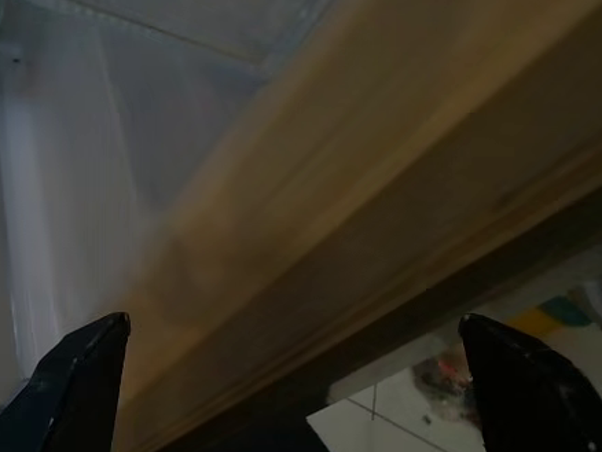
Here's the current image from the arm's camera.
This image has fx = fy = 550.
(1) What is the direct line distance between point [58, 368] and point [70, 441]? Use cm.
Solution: 1.3 cm
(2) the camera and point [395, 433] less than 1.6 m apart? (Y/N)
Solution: Y
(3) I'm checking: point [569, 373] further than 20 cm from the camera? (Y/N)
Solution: N
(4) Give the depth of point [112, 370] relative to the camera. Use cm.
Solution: 8.9 cm
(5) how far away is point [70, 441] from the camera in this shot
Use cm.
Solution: 6.8 cm
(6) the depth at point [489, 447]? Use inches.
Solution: 4.1 in
